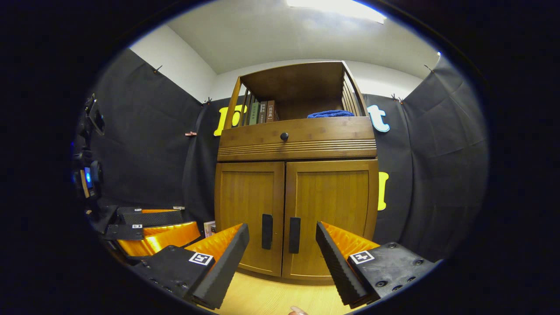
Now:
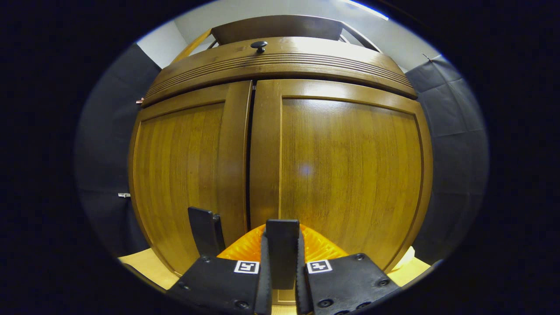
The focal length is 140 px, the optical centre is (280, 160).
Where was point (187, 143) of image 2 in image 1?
[258, 189]
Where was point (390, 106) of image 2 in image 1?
[353, 169]
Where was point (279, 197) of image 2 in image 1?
[296, 211]
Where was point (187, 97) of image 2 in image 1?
[253, 165]
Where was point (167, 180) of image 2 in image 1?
[246, 203]
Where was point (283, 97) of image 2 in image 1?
[298, 172]
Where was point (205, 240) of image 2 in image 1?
[266, 227]
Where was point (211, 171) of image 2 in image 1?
[270, 201]
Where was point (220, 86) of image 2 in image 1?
[269, 163]
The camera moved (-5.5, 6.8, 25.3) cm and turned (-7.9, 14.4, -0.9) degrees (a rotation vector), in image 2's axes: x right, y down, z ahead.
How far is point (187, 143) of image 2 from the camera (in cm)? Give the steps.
In image 1: (258, 189)
Lens distortion: too large to triangulate
Estimated depth: about 15.8 cm
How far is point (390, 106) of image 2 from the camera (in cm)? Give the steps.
In image 1: (353, 169)
Lens distortion: too large to triangulate
Estimated depth: about 14.0 cm
